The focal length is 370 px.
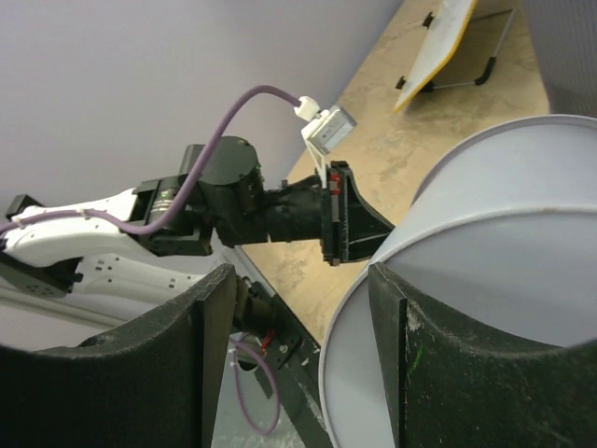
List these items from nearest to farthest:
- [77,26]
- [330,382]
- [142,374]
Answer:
1. [142,374]
2. [330,382]
3. [77,26]

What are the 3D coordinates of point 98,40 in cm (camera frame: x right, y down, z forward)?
(-35.8, -32.7, 62.8)

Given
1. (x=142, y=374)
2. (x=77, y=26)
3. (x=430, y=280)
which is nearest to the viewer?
(x=142, y=374)

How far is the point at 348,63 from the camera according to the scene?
87.7cm

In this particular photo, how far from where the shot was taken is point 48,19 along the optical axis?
58.6 centimetres

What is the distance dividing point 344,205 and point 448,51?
11.14 inches

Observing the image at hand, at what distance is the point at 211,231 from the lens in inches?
14.55

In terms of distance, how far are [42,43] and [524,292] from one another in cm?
76.0

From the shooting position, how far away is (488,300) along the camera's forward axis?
0.141 meters

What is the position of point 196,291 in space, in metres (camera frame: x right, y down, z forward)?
(-0.032, 0.019, 0.109)

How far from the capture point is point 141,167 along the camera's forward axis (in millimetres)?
738

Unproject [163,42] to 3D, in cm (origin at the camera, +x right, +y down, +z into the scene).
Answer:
(-26.3, -34.8, 67.7)

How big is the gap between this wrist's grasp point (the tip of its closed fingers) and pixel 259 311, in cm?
53.1

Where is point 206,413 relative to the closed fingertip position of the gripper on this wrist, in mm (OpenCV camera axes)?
(-27, 37, -46)

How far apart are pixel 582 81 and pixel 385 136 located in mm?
397

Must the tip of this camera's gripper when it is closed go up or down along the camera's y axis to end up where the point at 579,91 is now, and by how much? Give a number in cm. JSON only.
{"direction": "up", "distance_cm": 13.9}

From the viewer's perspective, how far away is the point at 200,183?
0.307 metres

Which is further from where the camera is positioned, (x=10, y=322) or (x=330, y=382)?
(x=10, y=322)

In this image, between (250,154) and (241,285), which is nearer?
(250,154)

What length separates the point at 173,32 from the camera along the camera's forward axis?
678mm

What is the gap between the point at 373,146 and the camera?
711 millimetres

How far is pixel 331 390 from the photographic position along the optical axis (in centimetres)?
17.5

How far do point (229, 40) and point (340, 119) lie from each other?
1.704 ft

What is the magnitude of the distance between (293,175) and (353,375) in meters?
0.729

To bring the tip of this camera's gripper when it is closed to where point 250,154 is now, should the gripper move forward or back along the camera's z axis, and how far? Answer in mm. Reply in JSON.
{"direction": "forward", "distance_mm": 165}

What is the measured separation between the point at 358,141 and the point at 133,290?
0.500m

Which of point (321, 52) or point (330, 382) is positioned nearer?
point (330, 382)
